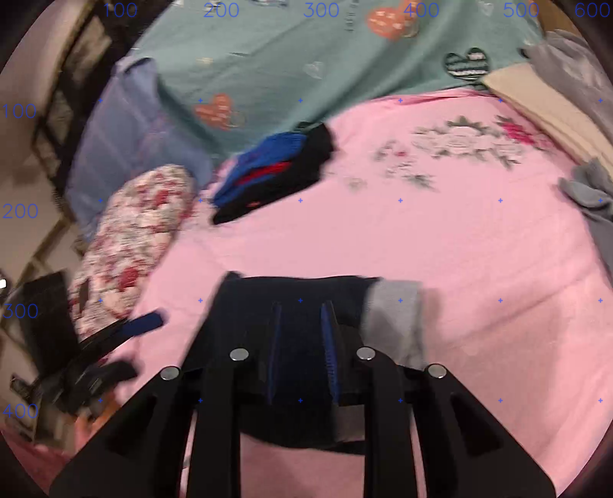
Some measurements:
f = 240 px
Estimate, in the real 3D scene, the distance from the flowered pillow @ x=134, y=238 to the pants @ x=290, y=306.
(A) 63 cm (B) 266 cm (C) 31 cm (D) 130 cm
A
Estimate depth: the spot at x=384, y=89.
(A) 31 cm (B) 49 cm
B
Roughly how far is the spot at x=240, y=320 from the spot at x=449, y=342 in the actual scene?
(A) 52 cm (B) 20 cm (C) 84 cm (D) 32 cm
B
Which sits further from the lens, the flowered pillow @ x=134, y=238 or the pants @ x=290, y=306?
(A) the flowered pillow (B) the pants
A
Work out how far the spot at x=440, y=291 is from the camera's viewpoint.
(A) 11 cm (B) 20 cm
B
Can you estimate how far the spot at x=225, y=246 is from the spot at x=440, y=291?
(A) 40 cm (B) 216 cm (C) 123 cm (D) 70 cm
A
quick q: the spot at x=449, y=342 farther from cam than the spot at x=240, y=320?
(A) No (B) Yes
A
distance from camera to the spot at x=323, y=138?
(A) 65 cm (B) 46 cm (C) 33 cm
B
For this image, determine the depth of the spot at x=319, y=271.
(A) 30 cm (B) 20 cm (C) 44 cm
A
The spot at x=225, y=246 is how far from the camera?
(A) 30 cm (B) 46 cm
B
